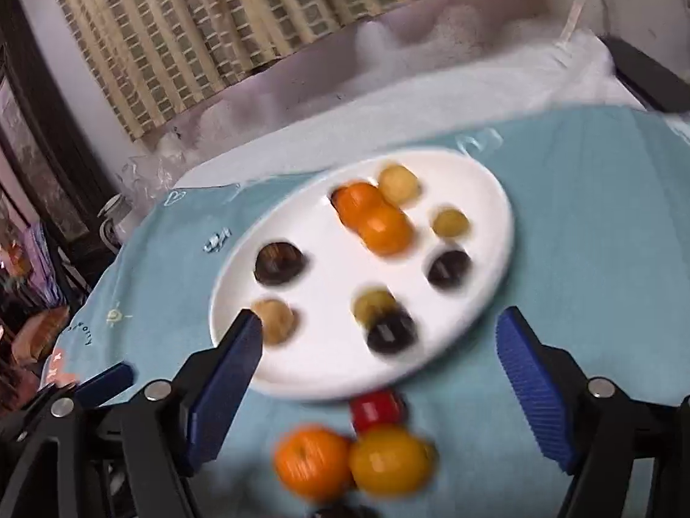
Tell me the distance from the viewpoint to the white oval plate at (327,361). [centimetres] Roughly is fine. 24 centimetres.
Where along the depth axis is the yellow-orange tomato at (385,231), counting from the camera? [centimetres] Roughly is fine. 29 centimetres.
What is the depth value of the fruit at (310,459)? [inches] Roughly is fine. 6 inches.
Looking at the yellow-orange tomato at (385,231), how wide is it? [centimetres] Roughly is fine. 4 centimetres.
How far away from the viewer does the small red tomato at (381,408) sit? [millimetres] 184 millimetres.
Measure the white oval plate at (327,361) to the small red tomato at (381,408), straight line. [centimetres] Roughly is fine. 7 centimetres.
